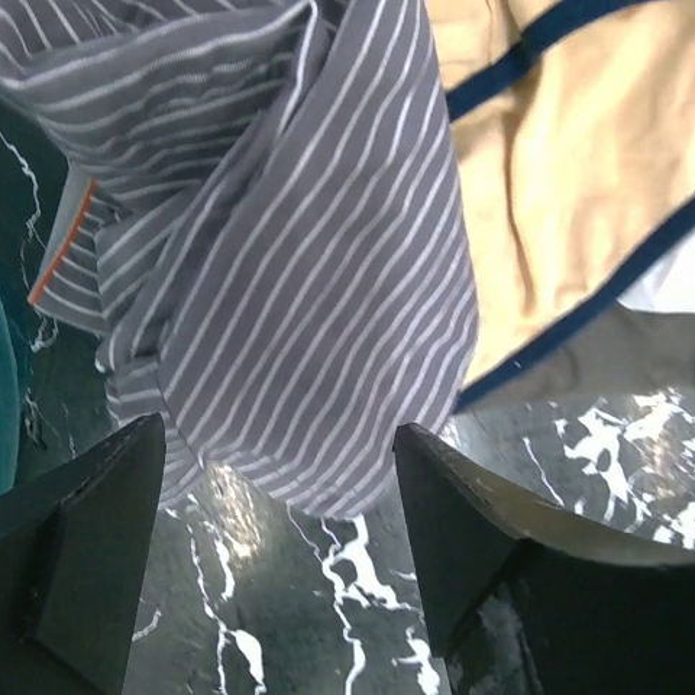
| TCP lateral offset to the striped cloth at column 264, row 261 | left by 5mm |
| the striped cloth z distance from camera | 139mm |
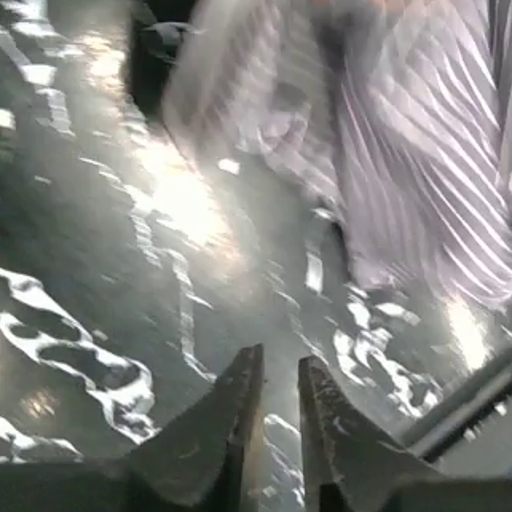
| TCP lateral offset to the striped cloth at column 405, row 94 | right by 49mm |
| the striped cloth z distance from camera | 266mm |
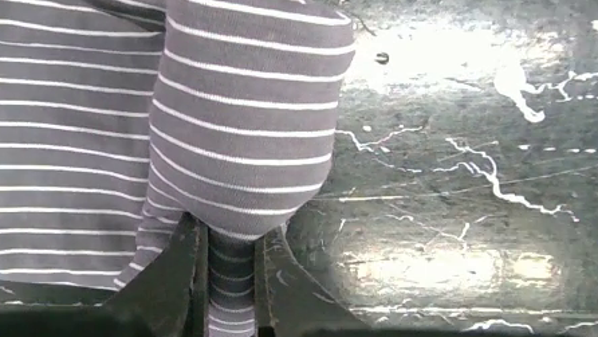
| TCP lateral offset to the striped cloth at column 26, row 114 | left by 60mm |
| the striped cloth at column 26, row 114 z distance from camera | 148mm |
